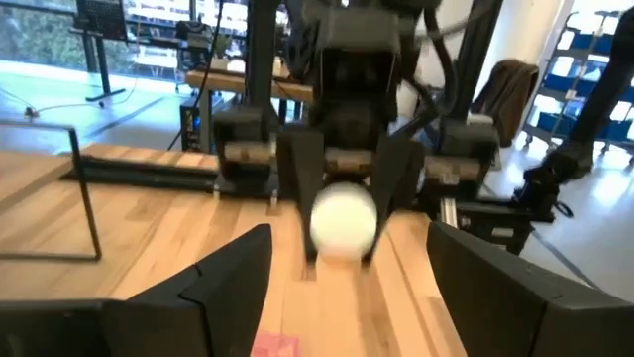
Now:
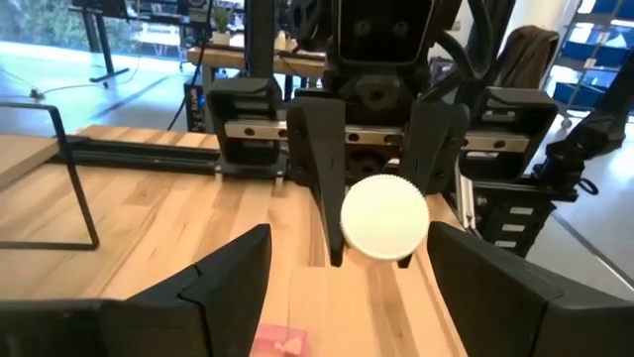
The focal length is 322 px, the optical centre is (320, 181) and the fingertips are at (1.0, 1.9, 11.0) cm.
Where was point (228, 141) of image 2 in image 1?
[226, 163]
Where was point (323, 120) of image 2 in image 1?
[306, 148]
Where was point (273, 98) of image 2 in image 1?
[267, 127]
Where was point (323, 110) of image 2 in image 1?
[306, 140]
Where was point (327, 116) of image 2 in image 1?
[309, 145]
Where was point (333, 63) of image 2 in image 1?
[317, 101]
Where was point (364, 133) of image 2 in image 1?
[341, 161]
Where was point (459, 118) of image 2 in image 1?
[418, 150]
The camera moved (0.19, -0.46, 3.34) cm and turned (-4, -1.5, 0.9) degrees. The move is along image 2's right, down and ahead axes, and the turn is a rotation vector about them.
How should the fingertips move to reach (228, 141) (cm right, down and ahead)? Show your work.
Match in image 1: (226, 163)
Lens distortion: small
Without the rotation = (226, 163) rotated by (4, 1.5, -0.9) degrees = (234, 142)
Shift in x = 234 - 228 = 6 px, too small to triangulate
Depth by eye ~ 19.4 cm
Right of the camera = (x - centre x) * depth / focal length = (228 - 320) * 19.4 / 322 = -5.5 cm
Down from the camera = (y - centre y) * depth / focal length = (141 - 181) * 19.4 / 322 = -2.4 cm
Offset = (right, down, depth) - fingertips = (-5.5, -2.4, 19.4) - (1.0, 1.9, 11.0) = (-6.5, -4.3, 8.4) cm
If I closed now, would that point be between the fingertips? no
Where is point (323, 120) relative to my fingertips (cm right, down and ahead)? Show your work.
Match in image 1: (306, 148)
Lens distortion: small
Without the rotation = (306, 148) rotated by (4, 1.5, -0.9) degrees = (314, 125)
Shift in x = 314 - 323 = -9 px, too small to triangulate
Depth by eye ~ 15.8 cm
Right of the camera = (x - centre x) * depth / focal length = (323 - 320) * 15.8 / 322 = 0.1 cm
Down from the camera = (y - centre y) * depth / focal length = (120 - 181) * 15.8 / 322 = -3.0 cm
Offset = (right, down, depth) - fingertips = (0.1, -3.0, 15.8) - (1.0, 1.9, 11.0) = (-0.9, -4.9, 4.8) cm
If I closed now, would that point be between the fingertips? no
